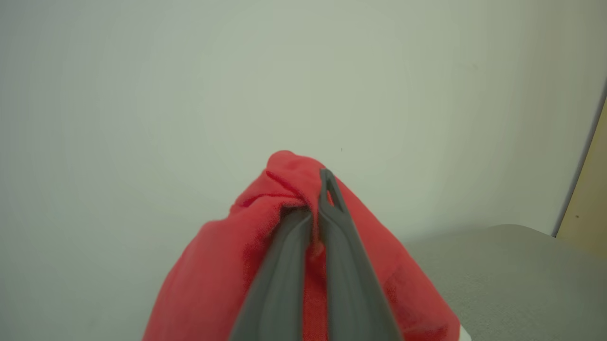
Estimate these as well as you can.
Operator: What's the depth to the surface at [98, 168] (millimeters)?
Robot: 408
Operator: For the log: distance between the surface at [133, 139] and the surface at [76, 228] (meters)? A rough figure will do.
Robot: 0.22
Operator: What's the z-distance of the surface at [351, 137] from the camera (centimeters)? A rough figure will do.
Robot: 51
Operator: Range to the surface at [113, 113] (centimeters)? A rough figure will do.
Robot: 38
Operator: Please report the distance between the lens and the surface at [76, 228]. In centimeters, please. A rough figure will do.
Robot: 43
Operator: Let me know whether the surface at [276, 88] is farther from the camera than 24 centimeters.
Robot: yes
